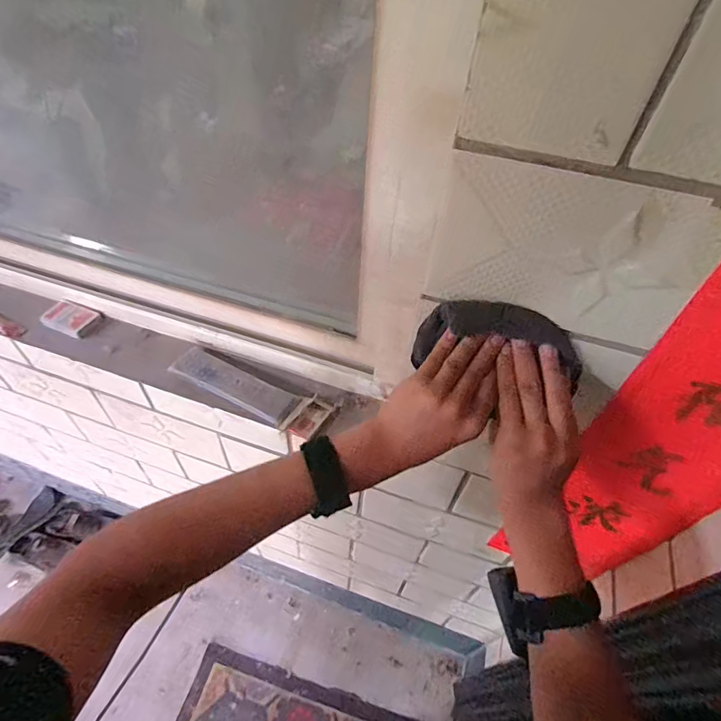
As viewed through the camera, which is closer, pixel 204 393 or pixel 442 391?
pixel 442 391

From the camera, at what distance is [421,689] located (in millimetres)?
1233

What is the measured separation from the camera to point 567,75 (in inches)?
10.20

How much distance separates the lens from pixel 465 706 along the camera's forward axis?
118.5cm

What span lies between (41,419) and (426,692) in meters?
1.241

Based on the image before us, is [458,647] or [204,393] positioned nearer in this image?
[204,393]

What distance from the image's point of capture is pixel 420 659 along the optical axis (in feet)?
4.170

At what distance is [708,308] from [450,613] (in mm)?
1035

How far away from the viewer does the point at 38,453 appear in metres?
1.214

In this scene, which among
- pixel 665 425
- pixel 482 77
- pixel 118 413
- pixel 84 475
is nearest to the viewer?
pixel 482 77

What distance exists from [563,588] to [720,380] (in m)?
0.215

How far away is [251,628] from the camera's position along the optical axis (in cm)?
134.2

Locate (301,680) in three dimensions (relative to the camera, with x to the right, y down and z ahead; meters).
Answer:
(-0.168, 0.917, 1.257)

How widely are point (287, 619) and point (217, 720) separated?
29.2 centimetres

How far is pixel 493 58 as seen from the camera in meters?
0.263

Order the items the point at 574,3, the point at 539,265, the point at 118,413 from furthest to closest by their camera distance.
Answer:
1. the point at 118,413
2. the point at 539,265
3. the point at 574,3

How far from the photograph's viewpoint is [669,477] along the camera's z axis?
1.525 feet

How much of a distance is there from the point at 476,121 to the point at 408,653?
1423 mm

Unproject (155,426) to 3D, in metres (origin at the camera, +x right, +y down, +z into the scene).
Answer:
(-0.386, 0.124, 0.824)

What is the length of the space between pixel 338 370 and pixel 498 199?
450 mm

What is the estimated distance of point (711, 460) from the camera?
426mm

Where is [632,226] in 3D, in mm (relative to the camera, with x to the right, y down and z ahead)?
(188, -93, 304)

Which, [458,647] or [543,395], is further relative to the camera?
[458,647]
